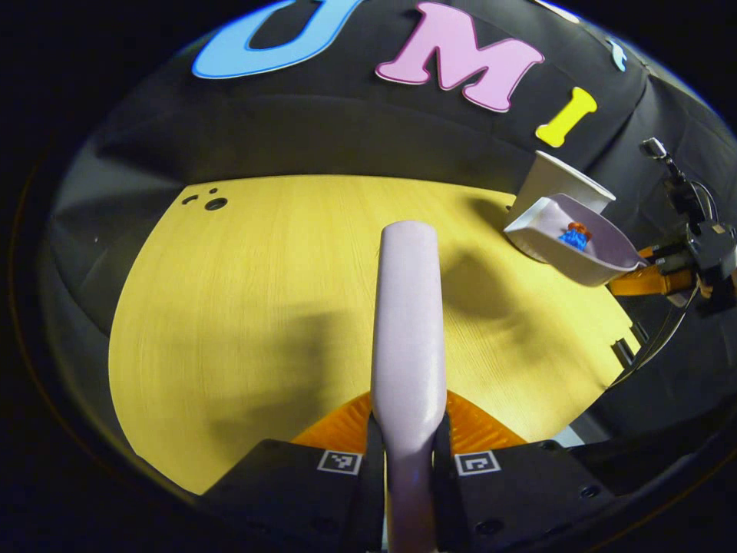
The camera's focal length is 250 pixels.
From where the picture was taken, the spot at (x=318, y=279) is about 333 mm away.
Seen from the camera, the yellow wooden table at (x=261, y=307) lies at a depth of 285 mm.
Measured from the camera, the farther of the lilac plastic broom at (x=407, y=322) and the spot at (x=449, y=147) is the spot at (x=449, y=147).
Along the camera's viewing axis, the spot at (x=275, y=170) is 538 mm out.
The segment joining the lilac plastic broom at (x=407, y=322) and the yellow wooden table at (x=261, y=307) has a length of 231 mm.
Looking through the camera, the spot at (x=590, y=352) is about 299 mm away.
